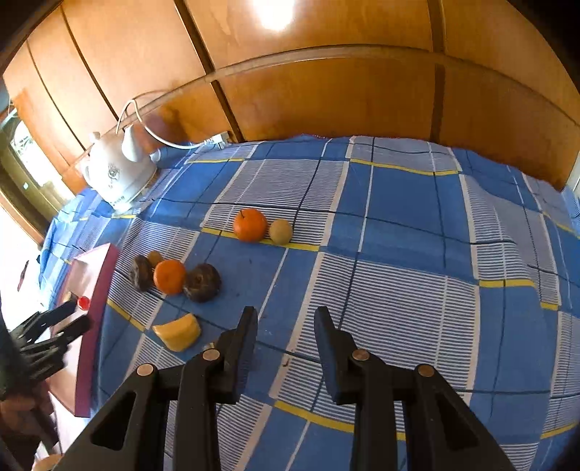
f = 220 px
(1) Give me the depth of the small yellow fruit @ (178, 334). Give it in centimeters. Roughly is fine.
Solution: It's 19 centimeters away.
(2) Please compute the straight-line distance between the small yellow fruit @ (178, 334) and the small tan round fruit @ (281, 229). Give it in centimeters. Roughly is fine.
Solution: Looks like 15 centimeters.
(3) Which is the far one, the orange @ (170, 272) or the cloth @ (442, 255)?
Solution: The farther one is the orange.
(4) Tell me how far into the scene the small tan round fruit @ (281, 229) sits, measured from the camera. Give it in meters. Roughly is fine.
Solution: It's 0.24 meters away.
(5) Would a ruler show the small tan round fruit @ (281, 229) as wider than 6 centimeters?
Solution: no
